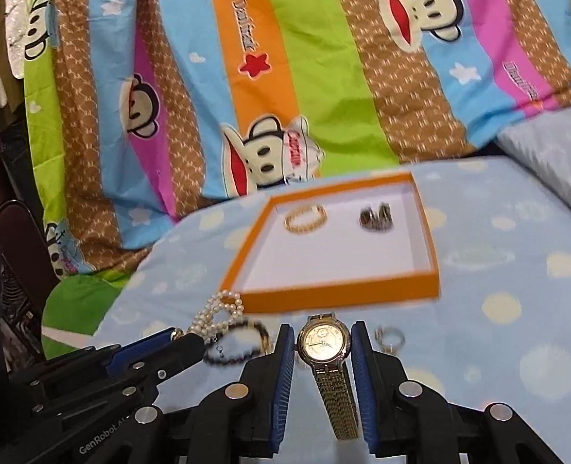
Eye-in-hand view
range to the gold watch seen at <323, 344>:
4.4 inches
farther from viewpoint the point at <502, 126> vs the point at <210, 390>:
The point at <502, 126>
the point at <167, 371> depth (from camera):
5.5 inches
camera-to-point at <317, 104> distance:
22.2 inches
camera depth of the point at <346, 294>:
9.8 inches
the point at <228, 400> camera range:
2.8 inches
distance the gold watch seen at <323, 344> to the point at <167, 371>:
3.5 inches
